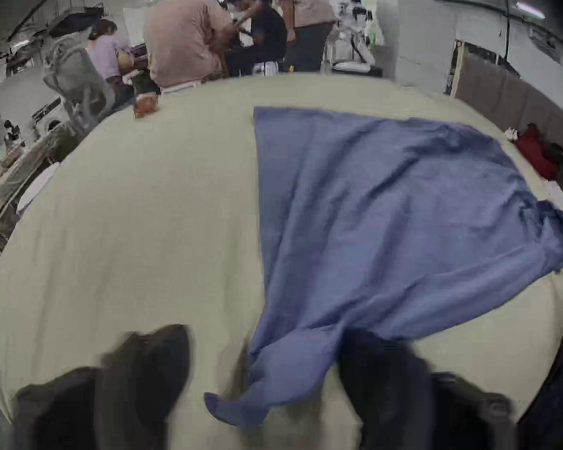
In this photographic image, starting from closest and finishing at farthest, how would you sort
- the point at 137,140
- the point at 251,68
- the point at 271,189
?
the point at 271,189 → the point at 137,140 → the point at 251,68

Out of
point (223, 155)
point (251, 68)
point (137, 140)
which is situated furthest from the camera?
point (251, 68)

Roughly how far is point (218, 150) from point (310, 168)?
0.16m

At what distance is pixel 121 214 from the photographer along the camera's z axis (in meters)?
0.23

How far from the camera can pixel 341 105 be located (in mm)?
448

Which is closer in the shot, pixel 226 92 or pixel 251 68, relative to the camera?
pixel 226 92

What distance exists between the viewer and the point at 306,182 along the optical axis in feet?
0.74

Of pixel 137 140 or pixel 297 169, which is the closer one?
pixel 297 169

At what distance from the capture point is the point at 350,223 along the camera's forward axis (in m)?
0.20

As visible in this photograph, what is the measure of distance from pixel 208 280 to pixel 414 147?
13.64 inches

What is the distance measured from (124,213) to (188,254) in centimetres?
14.1

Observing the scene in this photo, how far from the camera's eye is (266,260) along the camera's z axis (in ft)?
0.58

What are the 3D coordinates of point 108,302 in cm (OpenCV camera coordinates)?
(-17.0, 7.5, 14.5)

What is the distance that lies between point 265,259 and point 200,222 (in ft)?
0.28

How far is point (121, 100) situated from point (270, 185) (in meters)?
1.60

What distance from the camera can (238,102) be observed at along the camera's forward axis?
47.5 centimetres

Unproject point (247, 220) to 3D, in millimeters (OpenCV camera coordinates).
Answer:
(-34, -5, 208)

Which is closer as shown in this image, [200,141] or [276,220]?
[276,220]

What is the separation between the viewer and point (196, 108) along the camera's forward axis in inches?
19.01

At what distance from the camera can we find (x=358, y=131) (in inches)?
11.83

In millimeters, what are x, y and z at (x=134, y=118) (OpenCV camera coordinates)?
(-498, -388, 537)

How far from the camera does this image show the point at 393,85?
0.70m

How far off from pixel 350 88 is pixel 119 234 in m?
0.75
